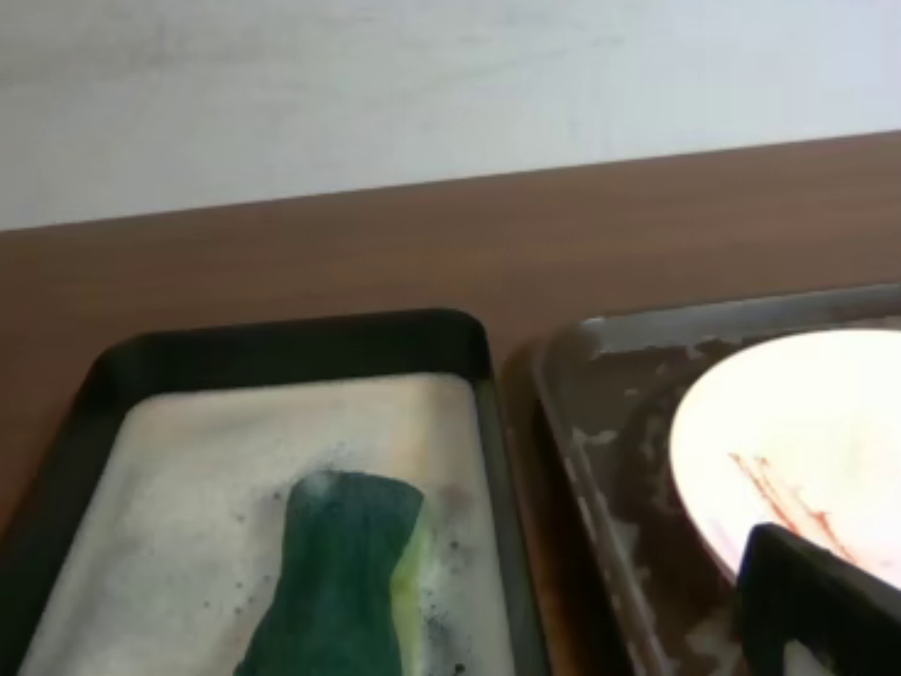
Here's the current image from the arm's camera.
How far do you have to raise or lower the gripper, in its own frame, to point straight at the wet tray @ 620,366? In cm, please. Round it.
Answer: Down: 13 centimeters
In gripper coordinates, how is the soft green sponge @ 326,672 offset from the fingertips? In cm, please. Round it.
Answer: Left: 1 centimeter, down: 13 centimeters, forward: 9 centimeters
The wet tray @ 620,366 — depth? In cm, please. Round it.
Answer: 39 centimeters
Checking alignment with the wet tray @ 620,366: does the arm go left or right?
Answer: Right
